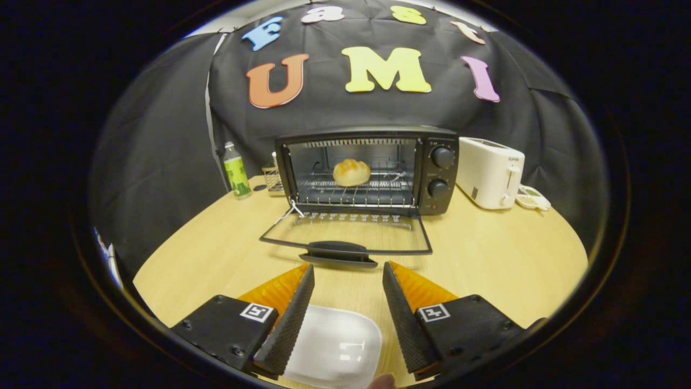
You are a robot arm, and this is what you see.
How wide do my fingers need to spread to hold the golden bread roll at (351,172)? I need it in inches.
2.8in.

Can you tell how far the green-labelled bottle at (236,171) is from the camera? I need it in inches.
17.8in.

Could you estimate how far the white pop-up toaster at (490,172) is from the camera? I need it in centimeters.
27.8cm.

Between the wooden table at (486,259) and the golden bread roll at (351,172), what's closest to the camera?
The wooden table.

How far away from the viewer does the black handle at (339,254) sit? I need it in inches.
8.9in.

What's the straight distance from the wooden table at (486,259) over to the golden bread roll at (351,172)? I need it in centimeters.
29.7cm.

